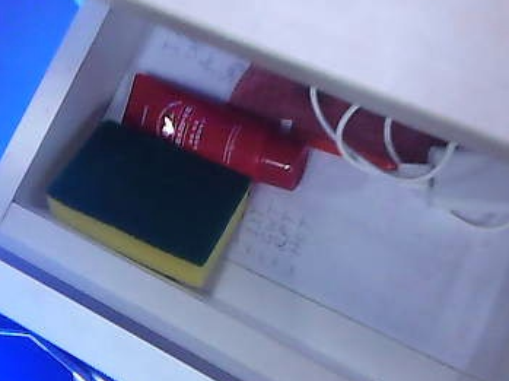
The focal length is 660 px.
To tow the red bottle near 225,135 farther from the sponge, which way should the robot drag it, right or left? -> Right
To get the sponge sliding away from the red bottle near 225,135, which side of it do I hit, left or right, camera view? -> Right
